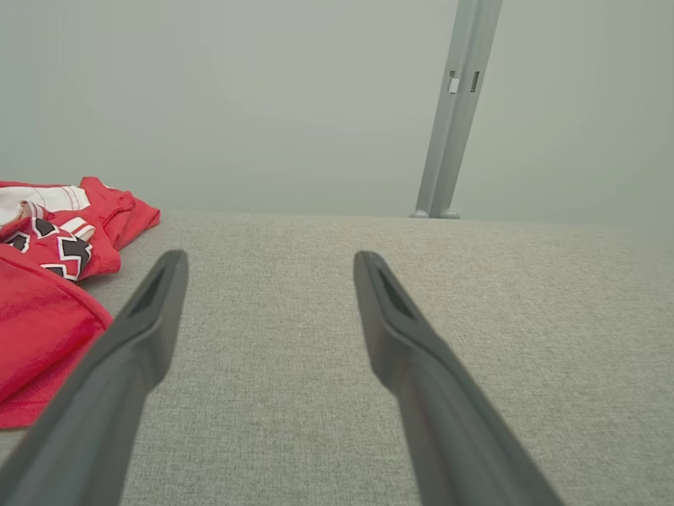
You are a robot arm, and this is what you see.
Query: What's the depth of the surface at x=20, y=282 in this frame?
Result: 227 millimeters
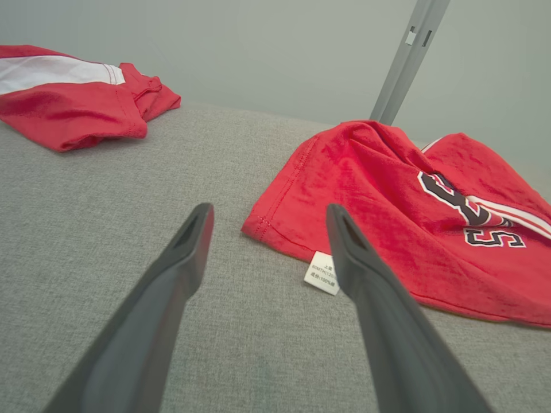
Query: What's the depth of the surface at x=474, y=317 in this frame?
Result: 207 millimeters
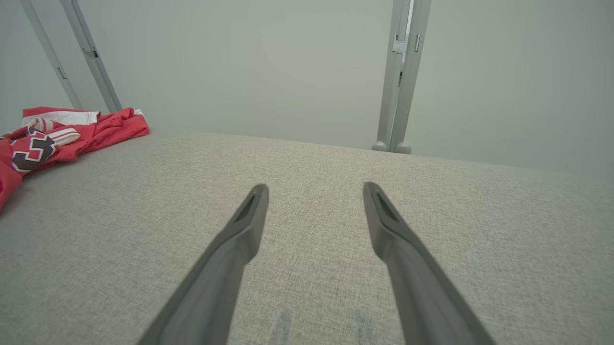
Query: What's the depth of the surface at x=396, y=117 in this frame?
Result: 625 millimeters
